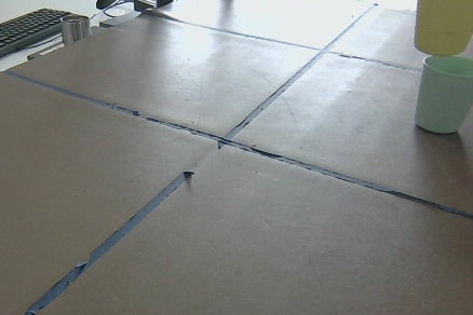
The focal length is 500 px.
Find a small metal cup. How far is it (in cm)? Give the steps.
Location: (73, 24)
Edge pixels: (62, 30), (89, 26)
Size in pixels = sqrt((89 - 62)^2 + (30 - 26)^2) = 27 px
Physical size ≈ 5.2 cm
Depth = focal length * physical size / size in pixels = 500 * 5.2 / 27 = 96.3 cm
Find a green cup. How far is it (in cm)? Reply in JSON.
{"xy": [453, 80], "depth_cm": 60.0}
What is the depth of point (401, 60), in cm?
87.0
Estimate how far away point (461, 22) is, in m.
0.555
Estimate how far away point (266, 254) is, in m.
0.456
